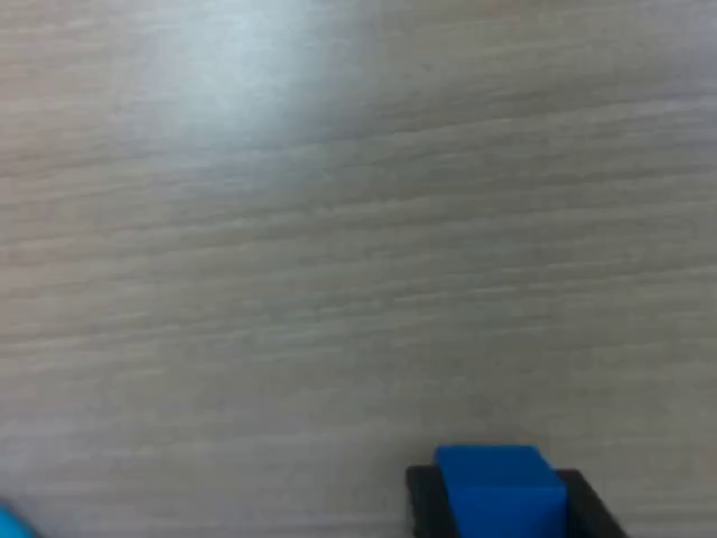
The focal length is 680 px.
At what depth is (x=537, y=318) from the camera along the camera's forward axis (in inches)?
6.97

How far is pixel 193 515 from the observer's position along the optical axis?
0.195m

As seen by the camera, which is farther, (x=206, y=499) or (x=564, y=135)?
(x=206, y=499)

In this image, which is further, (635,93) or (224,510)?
(224,510)

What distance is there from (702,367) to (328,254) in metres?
0.099

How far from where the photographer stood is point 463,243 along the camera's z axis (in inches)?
6.94

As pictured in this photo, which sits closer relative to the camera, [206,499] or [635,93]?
[635,93]

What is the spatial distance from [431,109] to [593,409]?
8.8 centimetres

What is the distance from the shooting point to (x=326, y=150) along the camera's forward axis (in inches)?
6.94

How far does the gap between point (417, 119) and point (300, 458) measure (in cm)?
9.6

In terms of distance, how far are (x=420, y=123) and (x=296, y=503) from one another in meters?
0.109

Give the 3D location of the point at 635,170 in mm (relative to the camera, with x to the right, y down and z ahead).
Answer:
(68, -25, 170)

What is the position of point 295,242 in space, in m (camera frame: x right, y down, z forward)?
(-0.016, -0.008, 0.181)

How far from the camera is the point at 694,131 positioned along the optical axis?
16.7 centimetres

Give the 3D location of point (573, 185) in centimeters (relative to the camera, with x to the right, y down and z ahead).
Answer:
(5.4, -2.1, 17.1)

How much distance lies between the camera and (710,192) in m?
0.169

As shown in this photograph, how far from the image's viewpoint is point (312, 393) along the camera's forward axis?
18.6 centimetres

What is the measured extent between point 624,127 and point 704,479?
93 millimetres

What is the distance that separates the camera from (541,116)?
0.170 m

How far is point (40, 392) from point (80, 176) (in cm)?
6.2

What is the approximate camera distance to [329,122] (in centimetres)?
17.5
